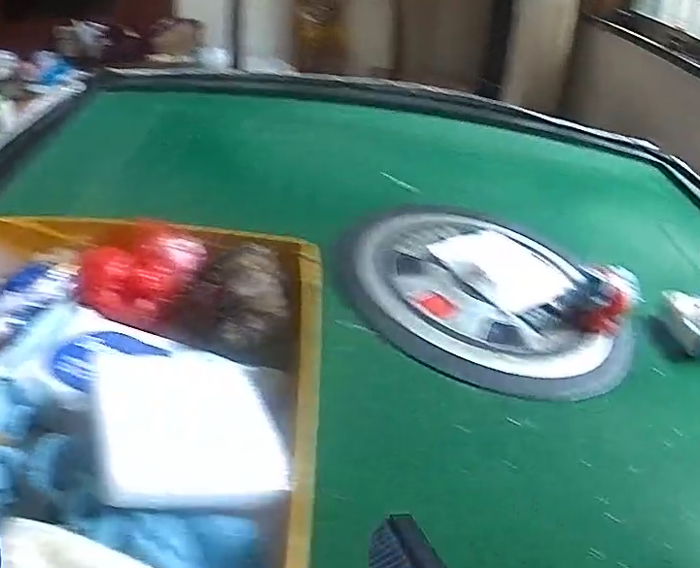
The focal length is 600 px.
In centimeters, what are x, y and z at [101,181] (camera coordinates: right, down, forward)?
(-20.7, -9.3, 47.9)

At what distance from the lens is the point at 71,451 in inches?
7.70

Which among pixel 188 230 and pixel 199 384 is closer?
pixel 199 384

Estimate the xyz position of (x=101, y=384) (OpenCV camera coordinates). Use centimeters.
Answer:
(-9.4, 3.8, 21.2)

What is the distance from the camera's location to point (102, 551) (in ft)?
0.47

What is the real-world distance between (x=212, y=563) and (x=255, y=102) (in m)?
0.62

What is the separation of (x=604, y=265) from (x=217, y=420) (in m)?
0.40

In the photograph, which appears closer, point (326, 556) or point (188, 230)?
point (326, 556)

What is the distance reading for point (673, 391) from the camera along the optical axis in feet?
1.20

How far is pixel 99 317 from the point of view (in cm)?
28.7

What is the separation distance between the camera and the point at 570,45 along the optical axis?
2.08 metres

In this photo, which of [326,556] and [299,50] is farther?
[299,50]

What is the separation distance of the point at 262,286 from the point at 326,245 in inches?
5.39

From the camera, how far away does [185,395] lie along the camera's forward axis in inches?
8.85

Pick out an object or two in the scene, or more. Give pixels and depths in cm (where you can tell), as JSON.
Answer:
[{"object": "round grey console", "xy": [486, 309], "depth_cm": 39.7}, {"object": "wipes pack", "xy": [87, 349]}, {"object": "brown knit", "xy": [247, 296], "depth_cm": 29.5}, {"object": "yellow box", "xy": [304, 407], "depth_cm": 24.1}, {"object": "red bag", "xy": [139, 270], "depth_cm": 30.8}]

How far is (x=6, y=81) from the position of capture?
6.844ft

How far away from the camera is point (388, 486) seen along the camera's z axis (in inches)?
10.36

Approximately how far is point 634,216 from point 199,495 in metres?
0.59
